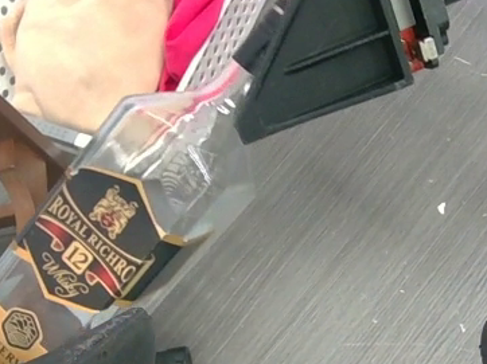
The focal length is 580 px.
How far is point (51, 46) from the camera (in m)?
0.49
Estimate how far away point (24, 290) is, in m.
0.26
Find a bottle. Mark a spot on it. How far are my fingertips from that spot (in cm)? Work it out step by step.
Where the fingertips would meet: pixel (315, 319), depth: about 14.9 cm
Bottle: pixel (152, 191), depth: about 24.6 cm
Ahead = object depth - fingertip depth = 24.6 - 14.9 = 9.7 cm
Right of the fingertips: about -7.1 cm
Down from the fingertips: about -4.2 cm
Straight-line distance = sqrt(ahead^2 + right^2 + down^2) = sqrt(9.7^2 + (-7.1)^2 + (-4.2)^2) = 12.7 cm
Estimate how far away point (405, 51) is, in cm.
25.1
